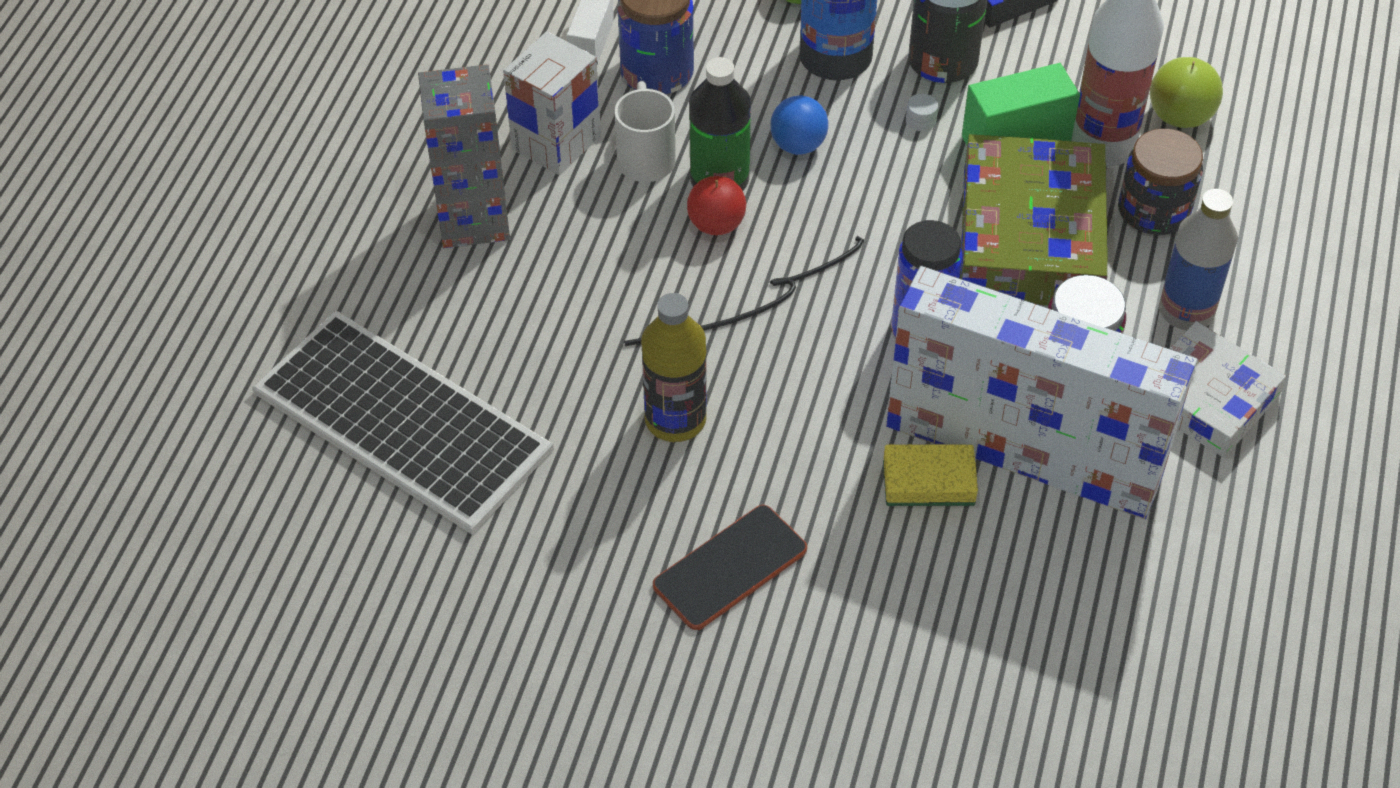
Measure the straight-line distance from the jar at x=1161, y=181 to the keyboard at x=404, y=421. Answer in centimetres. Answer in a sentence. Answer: My estimate is 85 cm.
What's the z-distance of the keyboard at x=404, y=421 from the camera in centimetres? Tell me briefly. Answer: Somewhere near 218 cm.
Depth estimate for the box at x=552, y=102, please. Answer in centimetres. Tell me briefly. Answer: Maybe 232 cm.
